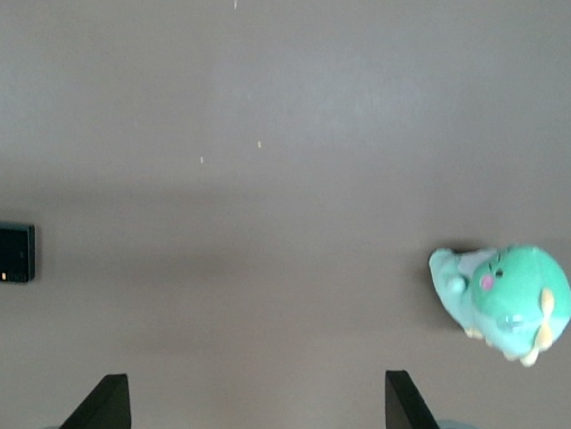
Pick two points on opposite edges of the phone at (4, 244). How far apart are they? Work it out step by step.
Physical size ≈ 8.5 cm
Edges: (4, 222), (4, 282)
Size in the image = 282 − 222 = 60 px
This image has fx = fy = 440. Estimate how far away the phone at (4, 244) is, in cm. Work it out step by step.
Distance = focal length × physical size ÷ size in the image = 440 × 8.5 ÷ 60 = 62.3 cm
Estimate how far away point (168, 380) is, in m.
0.651
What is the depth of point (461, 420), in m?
0.681
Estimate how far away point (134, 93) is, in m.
0.570
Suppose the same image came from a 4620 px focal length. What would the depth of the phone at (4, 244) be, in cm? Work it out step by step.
Distance = focal length × physical size ÷ size in the image = 4620 × 8.5 ÷ 60 = 654.5 cm
